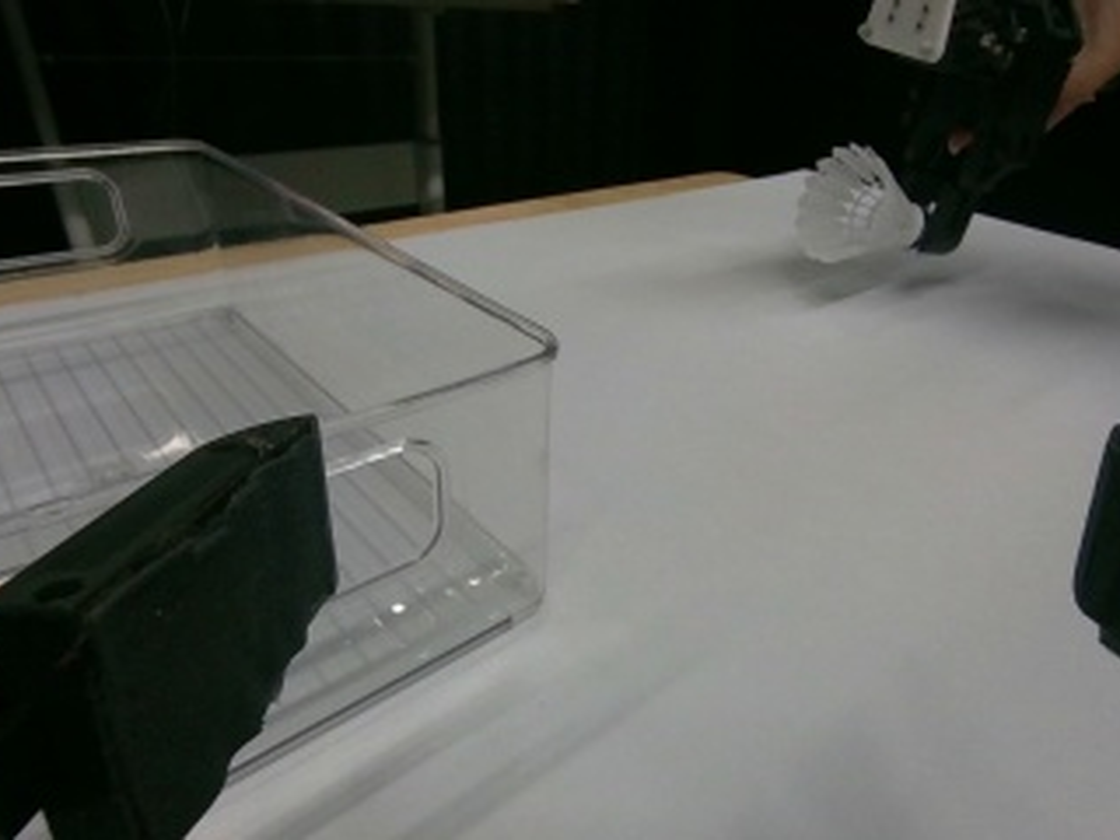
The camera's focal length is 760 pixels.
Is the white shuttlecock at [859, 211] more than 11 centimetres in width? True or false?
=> False
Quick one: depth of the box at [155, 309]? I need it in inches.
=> 14 inches
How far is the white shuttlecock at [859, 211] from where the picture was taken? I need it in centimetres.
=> 41 centimetres
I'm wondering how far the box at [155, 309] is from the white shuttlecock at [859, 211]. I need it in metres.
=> 0.36 metres
